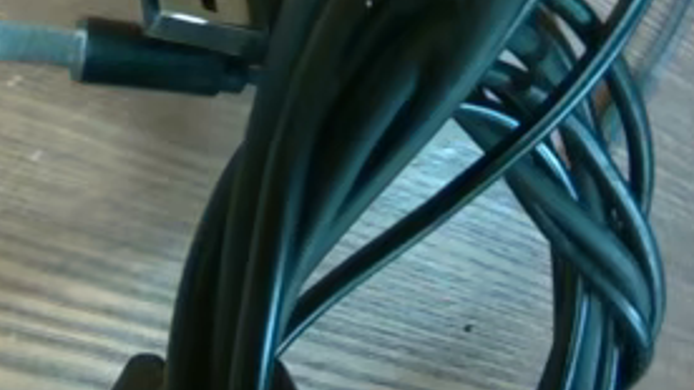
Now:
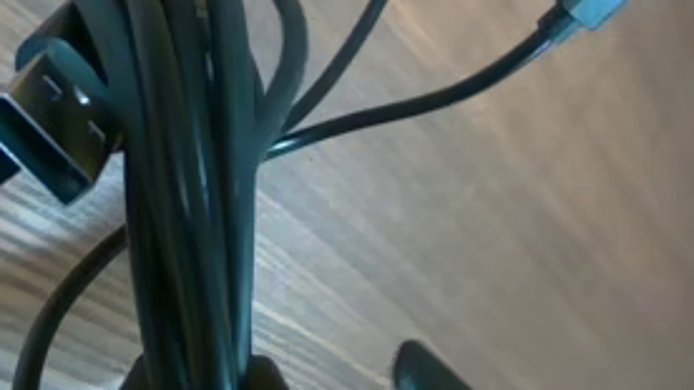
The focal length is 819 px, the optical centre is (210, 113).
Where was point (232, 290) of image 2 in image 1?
on the gripper
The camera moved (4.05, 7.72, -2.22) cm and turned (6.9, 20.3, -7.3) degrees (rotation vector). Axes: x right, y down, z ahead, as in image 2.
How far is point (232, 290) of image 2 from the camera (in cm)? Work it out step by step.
In image 1: it moves with the camera, so can't triangulate
Estimated depth: about 8.6 cm
